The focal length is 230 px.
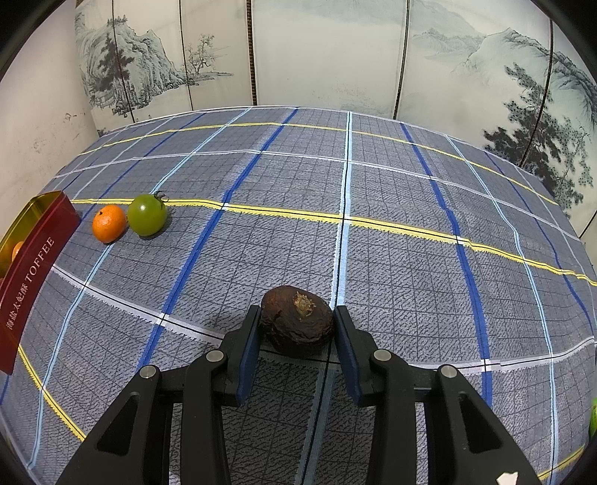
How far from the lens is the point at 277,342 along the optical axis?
10.3cm

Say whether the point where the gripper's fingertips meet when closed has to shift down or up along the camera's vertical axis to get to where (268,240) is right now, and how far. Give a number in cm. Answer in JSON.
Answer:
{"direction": "up", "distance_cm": 4.5}

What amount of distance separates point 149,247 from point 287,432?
16.7 cm

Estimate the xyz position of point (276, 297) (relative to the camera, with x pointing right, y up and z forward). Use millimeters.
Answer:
(-10, -21, 110)

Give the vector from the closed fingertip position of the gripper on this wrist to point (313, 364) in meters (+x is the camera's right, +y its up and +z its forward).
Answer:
(0.008, -0.022, -0.019)

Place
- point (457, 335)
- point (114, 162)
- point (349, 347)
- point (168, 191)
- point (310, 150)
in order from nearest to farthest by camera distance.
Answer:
1. point (349, 347)
2. point (457, 335)
3. point (168, 191)
4. point (310, 150)
5. point (114, 162)

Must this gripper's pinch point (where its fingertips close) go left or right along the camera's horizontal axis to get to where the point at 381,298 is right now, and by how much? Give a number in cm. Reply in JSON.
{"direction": "right", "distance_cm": 5.2}

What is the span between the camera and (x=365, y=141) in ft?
0.94

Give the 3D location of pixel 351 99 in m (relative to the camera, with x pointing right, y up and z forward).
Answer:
(0.183, 0.512, 0.621)

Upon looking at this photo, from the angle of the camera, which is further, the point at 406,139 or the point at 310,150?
the point at 406,139

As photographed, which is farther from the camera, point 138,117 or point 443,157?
point 138,117

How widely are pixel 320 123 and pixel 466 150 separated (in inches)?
11.31

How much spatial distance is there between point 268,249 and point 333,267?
0.154 ft

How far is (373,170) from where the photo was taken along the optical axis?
0.763 ft

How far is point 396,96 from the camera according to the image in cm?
56.6

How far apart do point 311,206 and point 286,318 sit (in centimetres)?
11.3

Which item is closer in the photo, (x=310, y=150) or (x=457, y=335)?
(x=457, y=335)

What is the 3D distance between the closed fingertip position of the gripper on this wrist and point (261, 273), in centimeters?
3.8

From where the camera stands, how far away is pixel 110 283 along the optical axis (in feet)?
0.46

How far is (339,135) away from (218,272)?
26.1 centimetres

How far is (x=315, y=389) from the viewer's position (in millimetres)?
101

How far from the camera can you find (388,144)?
28.5cm

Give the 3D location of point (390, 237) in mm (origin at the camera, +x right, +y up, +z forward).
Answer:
(73, 12, 167)

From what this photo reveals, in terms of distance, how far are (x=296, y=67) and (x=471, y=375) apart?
2.755 ft

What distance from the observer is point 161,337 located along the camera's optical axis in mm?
116

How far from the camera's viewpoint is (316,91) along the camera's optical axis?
62.8 centimetres

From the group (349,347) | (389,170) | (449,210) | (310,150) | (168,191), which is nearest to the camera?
(349,347)
